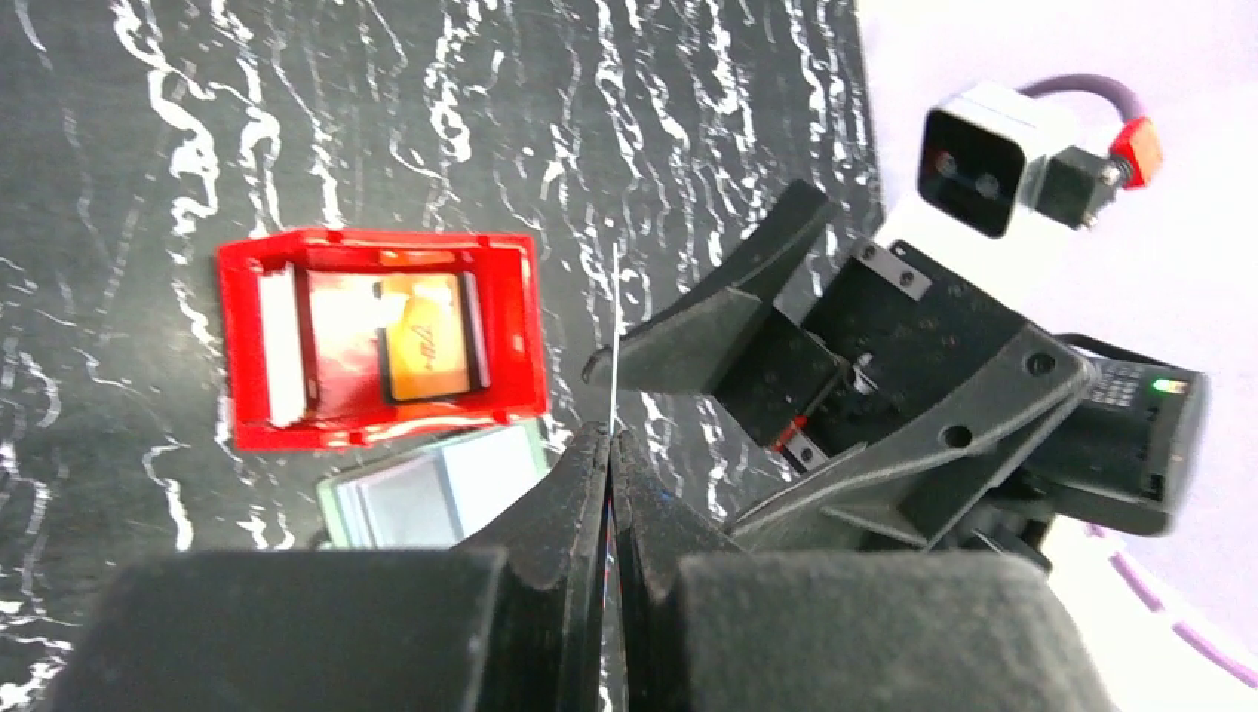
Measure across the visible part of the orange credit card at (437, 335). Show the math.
Actual size: about 6.2 cm
Endpoints: (380, 339), (469, 333)
Size in pixels = sqrt((469 - 380)^2 + (339 - 333)^2) = 89 px
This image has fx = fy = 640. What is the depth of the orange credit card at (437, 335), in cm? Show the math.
Distance from the camera = focal length * actual size / size in pixels = 640 * 6.2 / 89 = 44.6 cm
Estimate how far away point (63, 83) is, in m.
0.35
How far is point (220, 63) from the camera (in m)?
0.40
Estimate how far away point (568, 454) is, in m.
0.12
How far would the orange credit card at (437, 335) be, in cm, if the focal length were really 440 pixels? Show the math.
Distance from the camera = focal length * actual size / size in pixels = 440 * 6.2 / 89 = 30.7 cm
